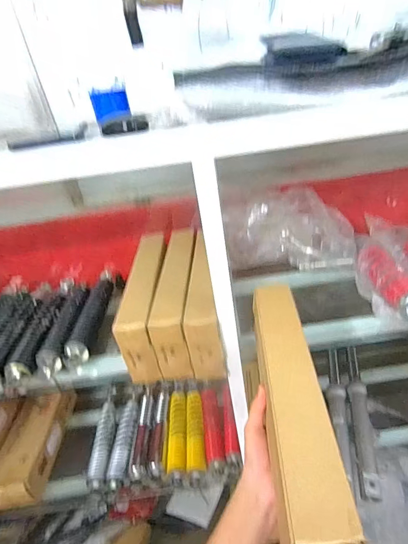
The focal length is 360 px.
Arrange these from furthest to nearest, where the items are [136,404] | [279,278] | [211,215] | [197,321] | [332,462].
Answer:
[136,404]
[279,278]
[197,321]
[211,215]
[332,462]

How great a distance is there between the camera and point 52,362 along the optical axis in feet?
2.13

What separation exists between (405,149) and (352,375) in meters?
0.58

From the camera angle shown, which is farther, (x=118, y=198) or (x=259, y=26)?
(x=118, y=198)

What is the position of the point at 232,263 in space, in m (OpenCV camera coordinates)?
(0.075, -0.014, 0.910)

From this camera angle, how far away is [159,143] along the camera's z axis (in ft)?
1.50

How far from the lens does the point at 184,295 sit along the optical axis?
0.61 metres

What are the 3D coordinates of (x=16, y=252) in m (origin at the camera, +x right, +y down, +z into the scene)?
(-0.462, -0.035, 0.983)

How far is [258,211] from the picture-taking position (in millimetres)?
789

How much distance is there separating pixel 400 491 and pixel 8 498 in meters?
1.01

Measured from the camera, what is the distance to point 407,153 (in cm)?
89.4

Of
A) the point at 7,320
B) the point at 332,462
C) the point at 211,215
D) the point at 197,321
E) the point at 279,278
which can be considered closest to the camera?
the point at 332,462

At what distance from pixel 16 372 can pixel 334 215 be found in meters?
0.70

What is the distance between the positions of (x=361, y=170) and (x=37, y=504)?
1124mm

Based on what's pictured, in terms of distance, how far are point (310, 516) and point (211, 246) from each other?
0.33 metres

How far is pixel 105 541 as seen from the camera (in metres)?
0.96

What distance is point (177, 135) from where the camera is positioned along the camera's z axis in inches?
17.98

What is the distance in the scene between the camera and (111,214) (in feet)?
3.14

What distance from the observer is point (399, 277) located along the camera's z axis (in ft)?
2.13

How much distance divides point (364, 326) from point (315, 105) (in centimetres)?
39.4

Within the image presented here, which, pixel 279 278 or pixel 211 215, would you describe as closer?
pixel 211 215

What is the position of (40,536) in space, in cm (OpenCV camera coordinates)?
(-49.5, 80.4, 102.0)
